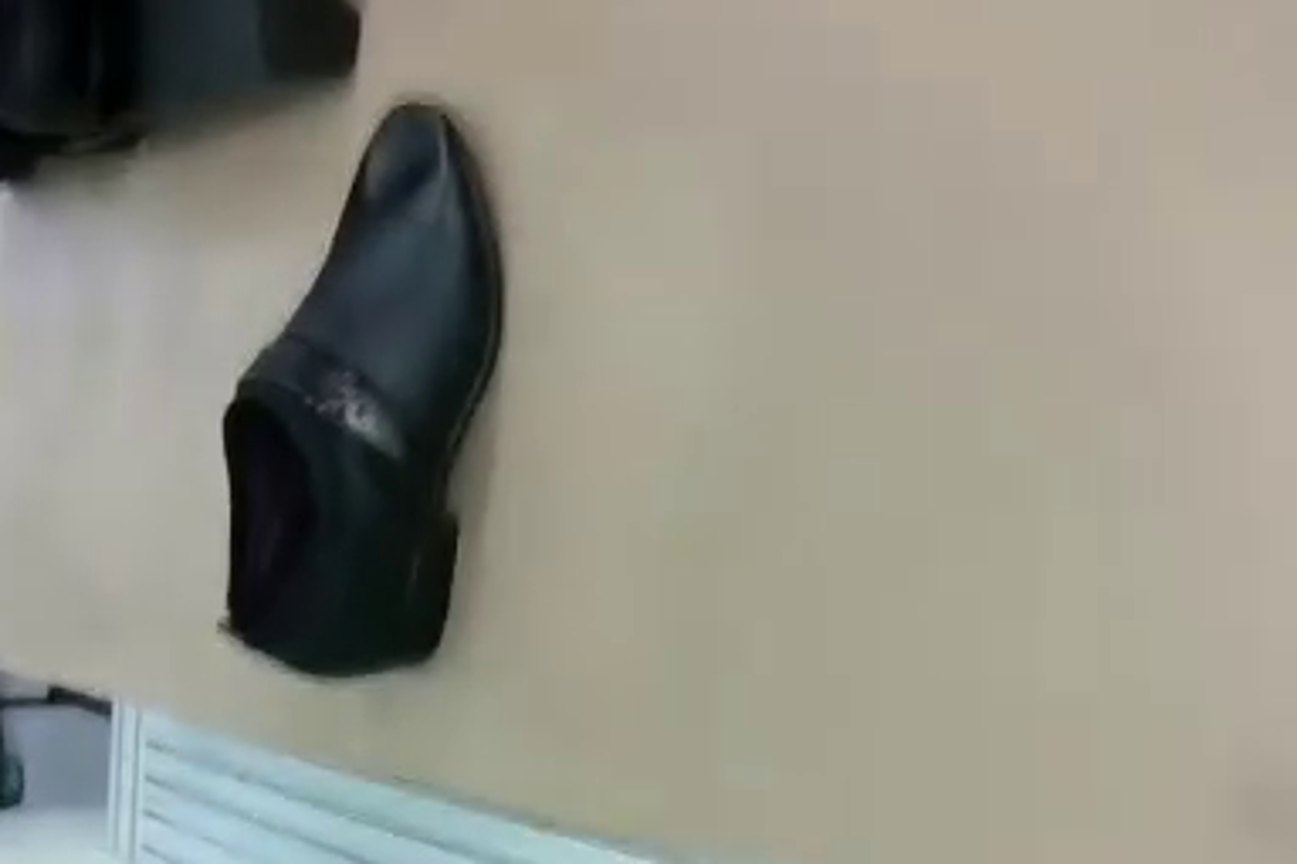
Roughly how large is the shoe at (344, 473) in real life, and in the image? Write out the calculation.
Actual span ≈ 27.5 cm
Endpoints: (306, 673), (414, 107)
Span in pixels = √((414 - 306)² + (673 - 107)²) = 576 px
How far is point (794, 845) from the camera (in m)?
0.45
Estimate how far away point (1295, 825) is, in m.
0.33
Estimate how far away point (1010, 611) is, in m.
0.40
